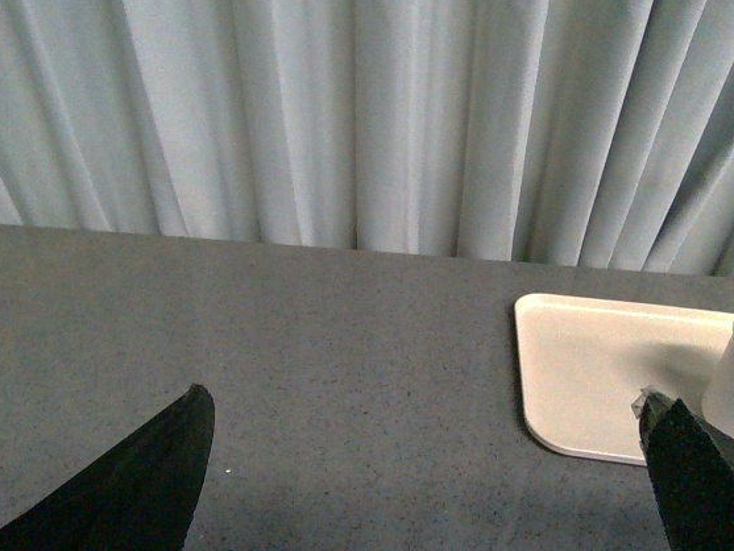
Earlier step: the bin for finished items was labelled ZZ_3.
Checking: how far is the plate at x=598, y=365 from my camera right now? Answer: approx. 0.481 metres
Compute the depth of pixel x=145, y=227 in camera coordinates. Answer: approx. 0.722 metres
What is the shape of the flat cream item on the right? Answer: Rectangle with rounded corners
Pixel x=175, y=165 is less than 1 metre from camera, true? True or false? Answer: true
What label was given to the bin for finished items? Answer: The bin for finished items was labelled ZZ_3.
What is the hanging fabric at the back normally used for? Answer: It is normally used to cover a window or screen off an area.
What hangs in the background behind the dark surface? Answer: Pale grey curtains
